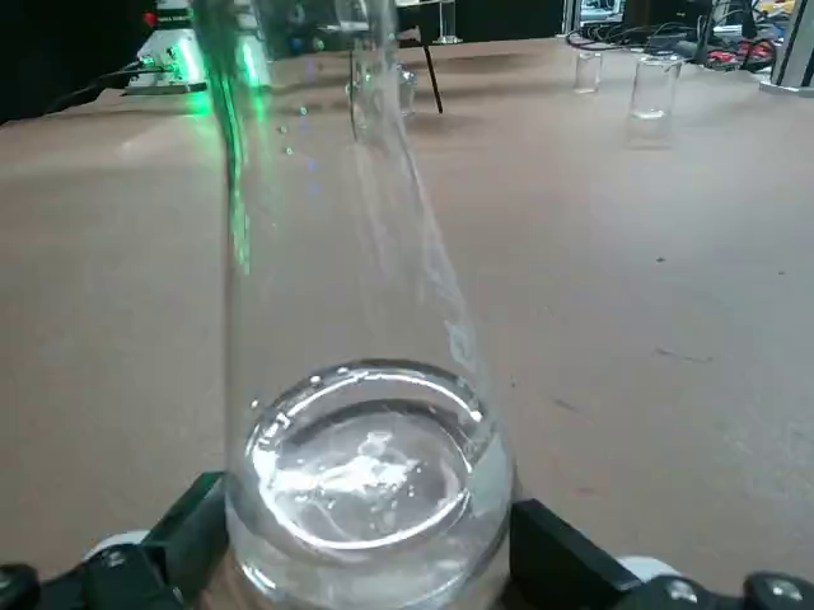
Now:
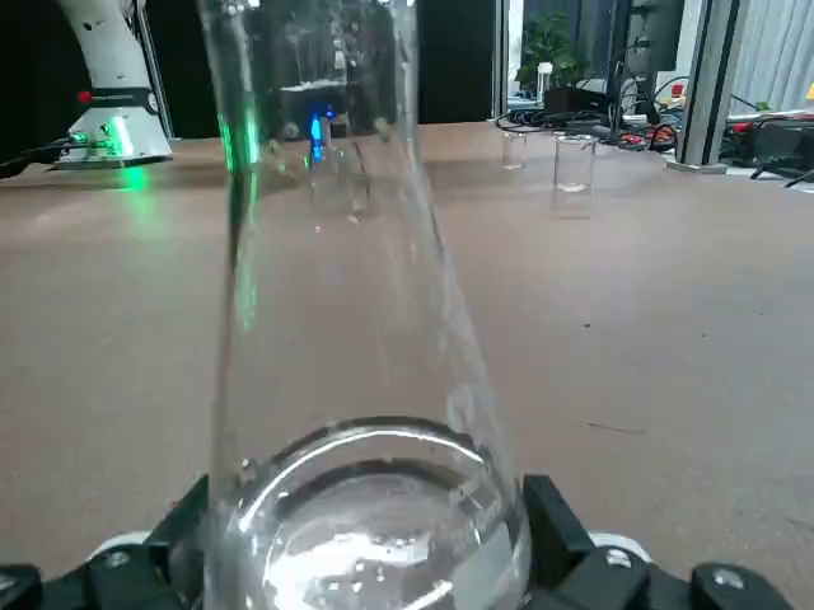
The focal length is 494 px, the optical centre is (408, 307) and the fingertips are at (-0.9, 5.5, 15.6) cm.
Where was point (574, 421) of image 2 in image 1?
[640, 349]
